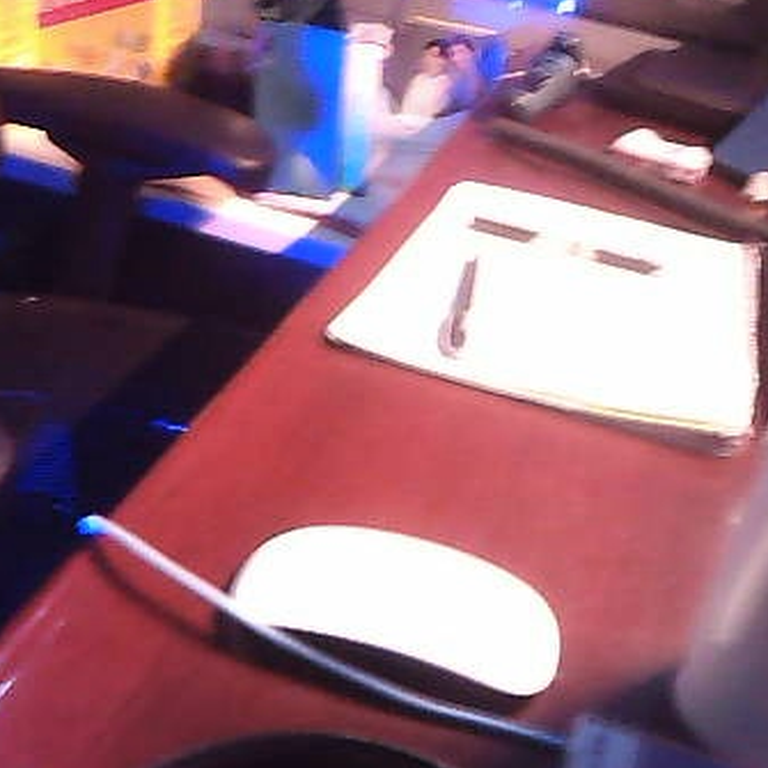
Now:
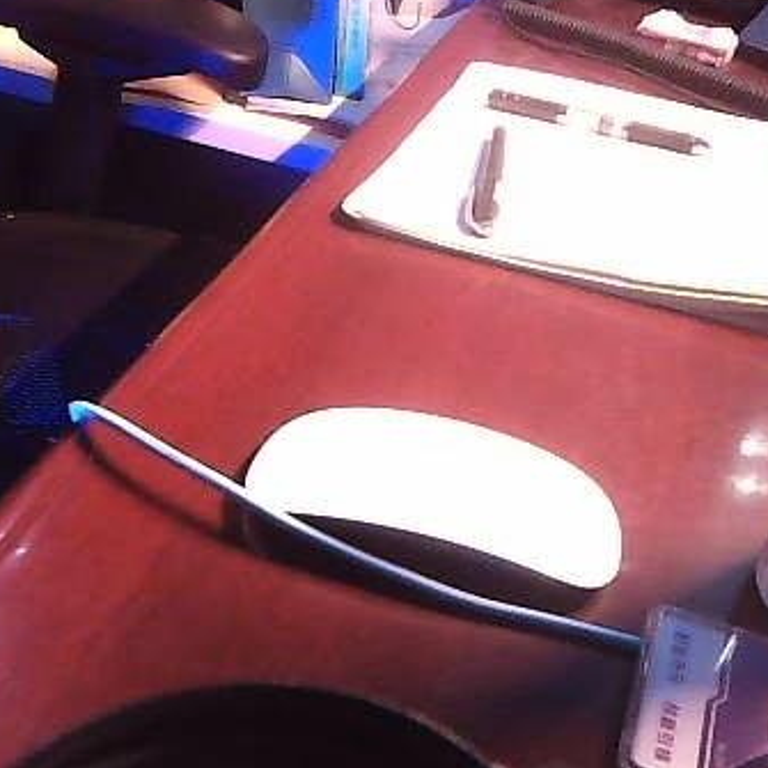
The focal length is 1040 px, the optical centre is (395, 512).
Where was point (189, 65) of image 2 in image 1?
[202, 169]
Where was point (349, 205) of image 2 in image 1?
[336, 328]
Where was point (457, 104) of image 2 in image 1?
[439, 229]
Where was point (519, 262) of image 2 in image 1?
[488, 384]
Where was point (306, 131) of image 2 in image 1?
[311, 226]
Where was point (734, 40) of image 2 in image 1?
[707, 158]
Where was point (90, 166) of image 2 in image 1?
[107, 254]
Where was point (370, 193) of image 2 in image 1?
[354, 317]
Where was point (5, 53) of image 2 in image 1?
[32, 147]
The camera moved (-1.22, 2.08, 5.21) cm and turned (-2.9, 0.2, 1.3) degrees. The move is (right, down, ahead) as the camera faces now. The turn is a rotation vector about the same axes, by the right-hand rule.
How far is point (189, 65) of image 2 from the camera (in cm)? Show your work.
Same point in image 1: (202, 169)
Lens distortion: small
With the camera's turn undone = (202, 169) rotated by (2.9, -0.2, -1.3) degrees = (186, 114)
Shift in y = 114 − 65 = 49 px
Pixels from centre = 114 − 512 = -398 px
Depth = (focal length × move down − pixels from centre × move ahead) / shift = (1040 × 2.08 − (-398) × 5.21) / 49 = (2163.2 − (-2073.58)) / 49 = 4236.78 / 49 = 86.5 cm
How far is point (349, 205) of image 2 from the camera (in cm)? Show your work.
Same point in image 1: (336, 328)
Lens distortion: small
With the camera's turn undone = (336, 328) rotated by (2.9, -0.2, -1.3) degrees = (327, 275)
Shift in y = 275 − 205 = 70 px
Pixels from centre = 275 − 512 = -237 px
Depth = (focal length × move down − pixels from centre × move ahead) / shift = (1040 × 2.08 − (-237) × 5.21) / 70 = (2163.2 − (-1234.77)) / 70 = 3397.97 / 70 = 48.5 cm
